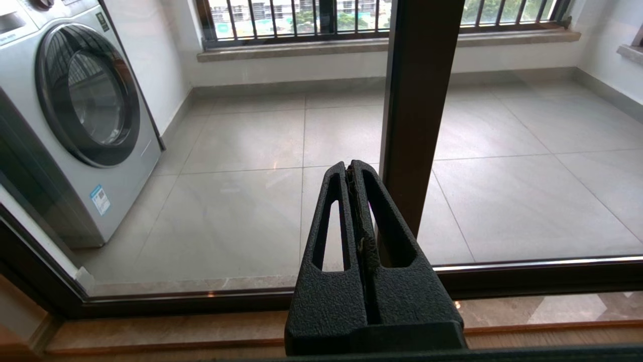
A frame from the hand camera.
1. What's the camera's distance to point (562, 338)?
It's roughly 730mm from the lens.
